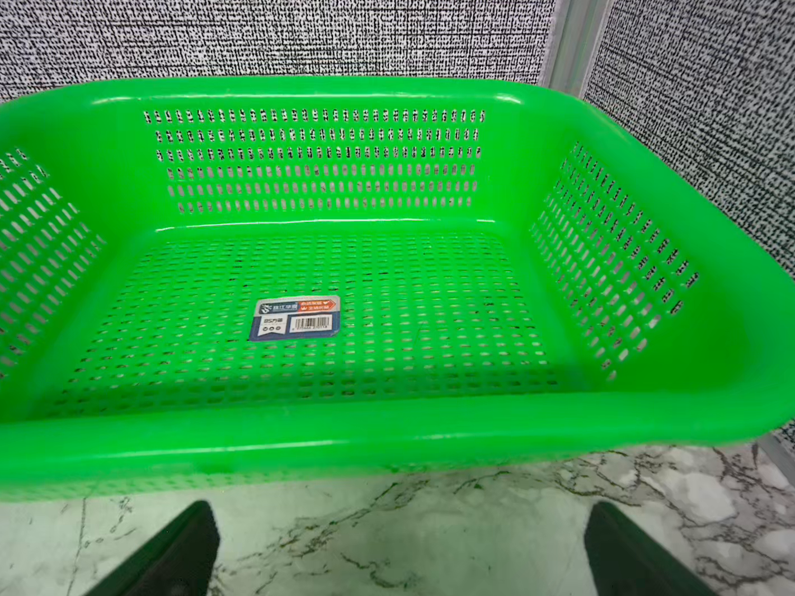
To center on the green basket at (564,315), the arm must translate right.
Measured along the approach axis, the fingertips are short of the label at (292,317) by 6 inches.
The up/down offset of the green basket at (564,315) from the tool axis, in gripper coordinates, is 1 inch down.
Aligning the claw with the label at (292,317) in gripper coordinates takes 3 inches to the left and 1 inch down.
